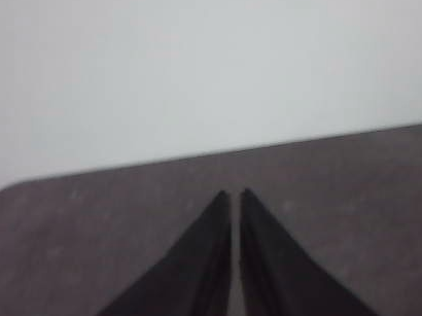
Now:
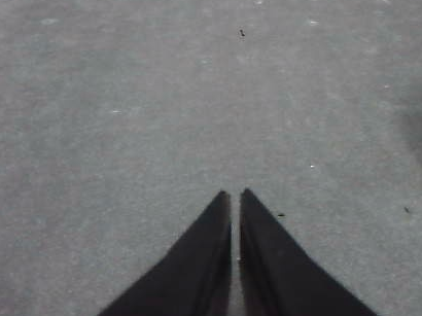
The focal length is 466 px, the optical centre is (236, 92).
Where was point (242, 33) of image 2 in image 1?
hidden
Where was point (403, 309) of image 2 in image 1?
out of view
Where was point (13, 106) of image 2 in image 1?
out of view
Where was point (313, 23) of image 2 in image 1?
hidden
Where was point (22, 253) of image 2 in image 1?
out of view
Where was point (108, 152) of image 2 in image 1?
out of view
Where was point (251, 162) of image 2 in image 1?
out of view
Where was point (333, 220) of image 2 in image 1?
out of view
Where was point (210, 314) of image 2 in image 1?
on the gripper
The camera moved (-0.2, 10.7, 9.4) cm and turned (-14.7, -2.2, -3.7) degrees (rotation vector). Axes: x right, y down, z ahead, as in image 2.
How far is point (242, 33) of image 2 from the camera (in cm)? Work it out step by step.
In image 1: hidden, so can't triangulate
Depth by eye: about 47.2 cm
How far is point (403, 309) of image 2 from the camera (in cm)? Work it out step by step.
In image 1: out of view, so can't triangulate
Depth by eye: about 22.1 cm
